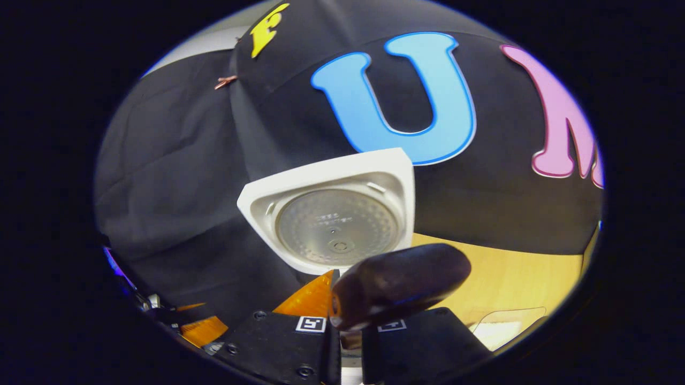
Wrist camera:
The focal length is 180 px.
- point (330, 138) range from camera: 350 mm
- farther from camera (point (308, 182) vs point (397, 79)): Point (397, 79)
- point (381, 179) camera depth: 183 mm
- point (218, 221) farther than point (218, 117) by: 127 mm
